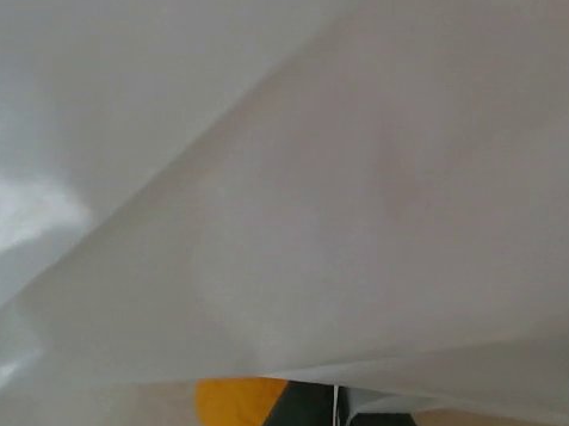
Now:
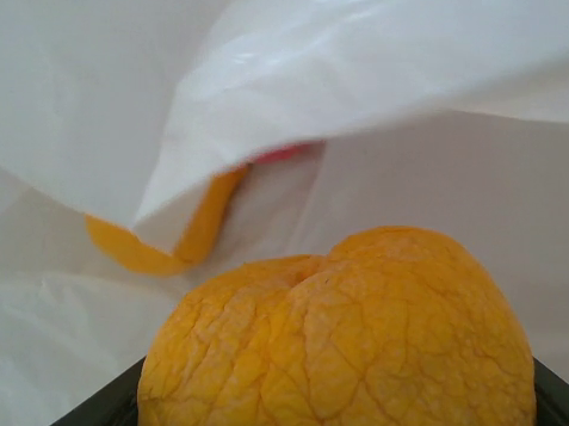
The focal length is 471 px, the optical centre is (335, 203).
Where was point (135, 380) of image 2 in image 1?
on the gripper
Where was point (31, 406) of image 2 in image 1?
out of view
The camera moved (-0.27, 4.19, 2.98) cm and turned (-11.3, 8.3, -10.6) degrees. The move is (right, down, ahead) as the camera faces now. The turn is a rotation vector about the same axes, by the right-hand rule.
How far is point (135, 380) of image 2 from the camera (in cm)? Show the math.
Same point in image 1: it moves with the camera, so can't triangulate
Depth ≈ 7.9 cm
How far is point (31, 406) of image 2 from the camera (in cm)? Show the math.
Same point in image 1: out of view, so can't triangulate
Depth ≈ 31.8 cm
